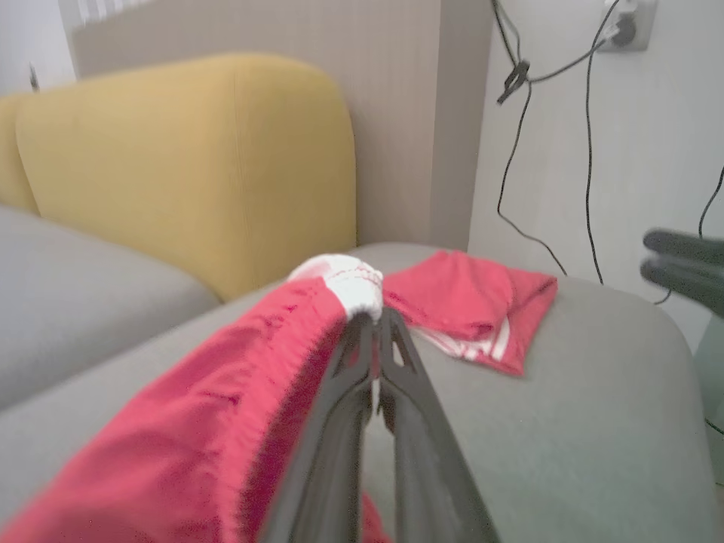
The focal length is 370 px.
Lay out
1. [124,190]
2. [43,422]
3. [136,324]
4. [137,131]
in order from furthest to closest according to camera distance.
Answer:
[124,190] > [137,131] > [136,324] > [43,422]

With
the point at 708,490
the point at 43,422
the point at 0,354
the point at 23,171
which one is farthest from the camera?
the point at 23,171

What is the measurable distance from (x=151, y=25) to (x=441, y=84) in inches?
37.30

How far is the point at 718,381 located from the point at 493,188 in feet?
1.872

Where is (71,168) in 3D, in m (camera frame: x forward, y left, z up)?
(0.926, 0.725, 0.257)

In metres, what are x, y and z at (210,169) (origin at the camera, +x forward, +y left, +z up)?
(0.581, 0.234, 0.158)

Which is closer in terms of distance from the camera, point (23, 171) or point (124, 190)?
point (124, 190)

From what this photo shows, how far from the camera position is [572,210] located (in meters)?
0.796

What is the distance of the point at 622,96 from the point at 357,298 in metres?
0.842

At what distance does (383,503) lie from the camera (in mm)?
206

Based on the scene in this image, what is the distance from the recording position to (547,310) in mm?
420

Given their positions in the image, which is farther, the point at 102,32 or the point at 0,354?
the point at 102,32

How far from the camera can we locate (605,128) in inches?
28.18

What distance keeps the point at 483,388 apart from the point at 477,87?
2.317 feet

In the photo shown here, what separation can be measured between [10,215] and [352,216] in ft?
3.098

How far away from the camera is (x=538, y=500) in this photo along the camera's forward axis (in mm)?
215

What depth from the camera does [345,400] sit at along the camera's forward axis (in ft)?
0.233

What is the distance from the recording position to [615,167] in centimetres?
72.5

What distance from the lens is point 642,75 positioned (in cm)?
65.6

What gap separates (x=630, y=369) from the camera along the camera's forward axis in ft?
1.121

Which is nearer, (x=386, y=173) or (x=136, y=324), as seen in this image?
(x=136, y=324)

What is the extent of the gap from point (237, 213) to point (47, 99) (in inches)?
33.22

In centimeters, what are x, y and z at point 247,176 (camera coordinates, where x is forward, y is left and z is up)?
(57.9, 17.6, 14.7)
